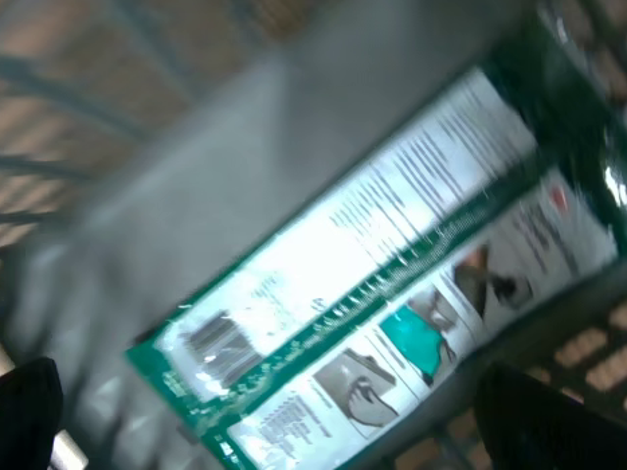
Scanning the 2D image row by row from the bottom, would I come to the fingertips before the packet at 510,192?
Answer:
yes
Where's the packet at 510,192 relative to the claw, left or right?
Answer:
right
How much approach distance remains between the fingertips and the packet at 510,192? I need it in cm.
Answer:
15.9
